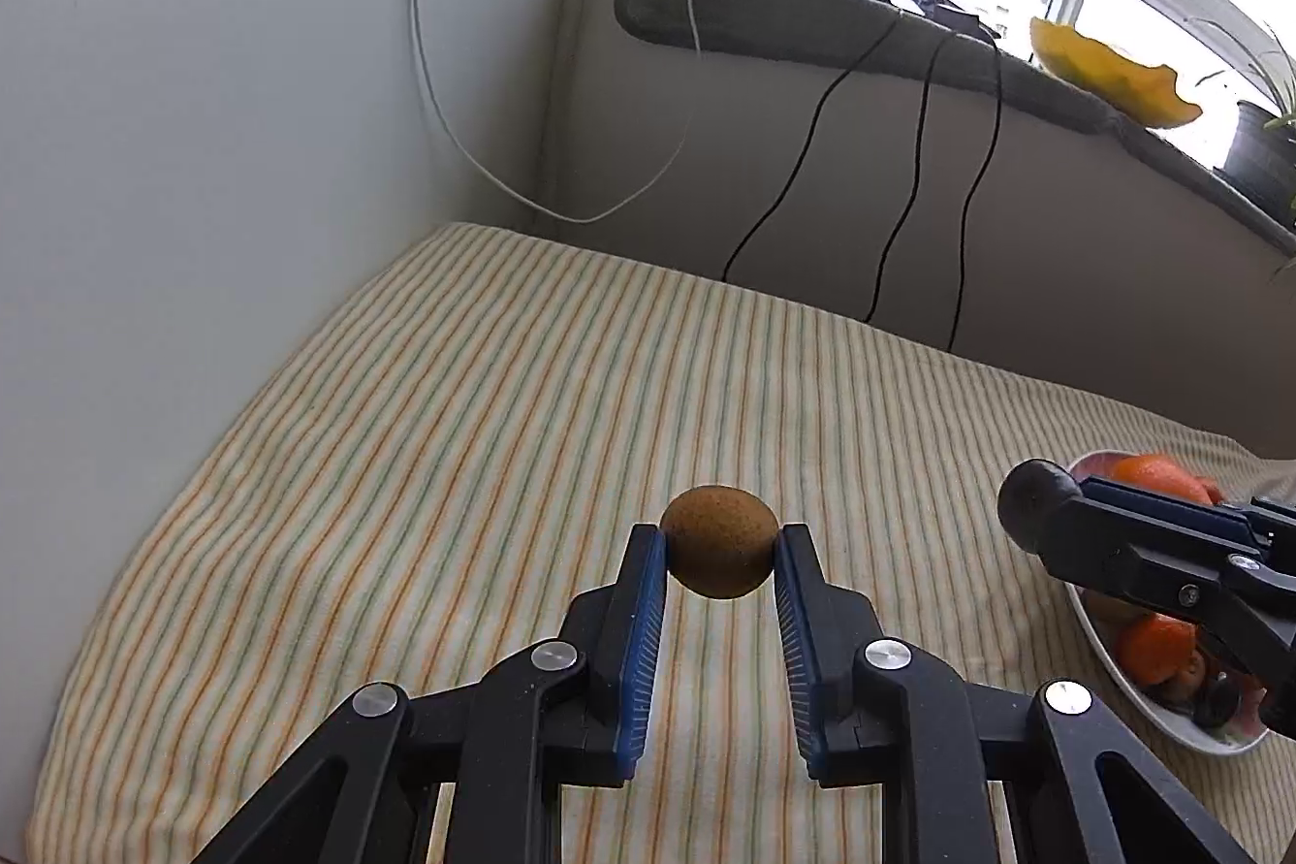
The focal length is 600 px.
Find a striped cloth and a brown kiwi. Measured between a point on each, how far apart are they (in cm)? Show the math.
Striped cloth: pixel (461, 424), depth ≈ 23.0 cm
Brown kiwi: pixel (718, 542), depth ≈ 11.6 cm
Difference across the image ≈ 10.8 cm
Depth difference = 23.0 - 11.6 = 11.4 cm
Total distance = √(difference across the image² + depth difference²) = √(10.8² + 11.4²) = 15.7 cm
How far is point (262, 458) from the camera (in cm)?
18.7
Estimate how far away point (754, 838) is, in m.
0.136
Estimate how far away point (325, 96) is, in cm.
19.9
